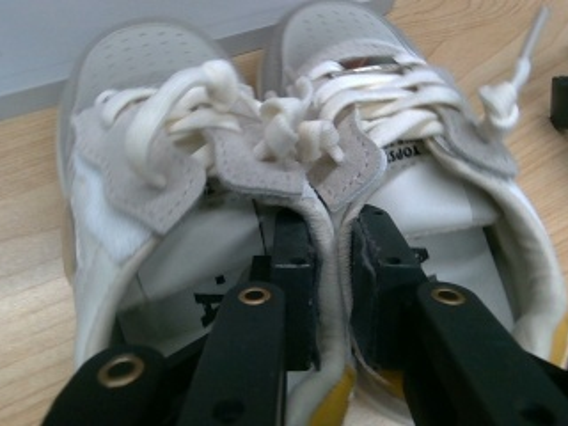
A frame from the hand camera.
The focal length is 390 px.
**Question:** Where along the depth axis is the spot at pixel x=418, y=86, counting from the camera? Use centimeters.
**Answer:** around 11.9 cm

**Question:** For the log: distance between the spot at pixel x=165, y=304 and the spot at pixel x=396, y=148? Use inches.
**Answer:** around 3.0 in

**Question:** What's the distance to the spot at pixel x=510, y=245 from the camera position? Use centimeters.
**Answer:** around 11.1 cm

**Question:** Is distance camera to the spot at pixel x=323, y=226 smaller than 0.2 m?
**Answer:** yes

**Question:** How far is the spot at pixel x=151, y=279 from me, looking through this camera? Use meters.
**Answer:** around 0.093 m

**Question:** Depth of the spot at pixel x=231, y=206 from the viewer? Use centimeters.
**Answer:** around 9.7 cm

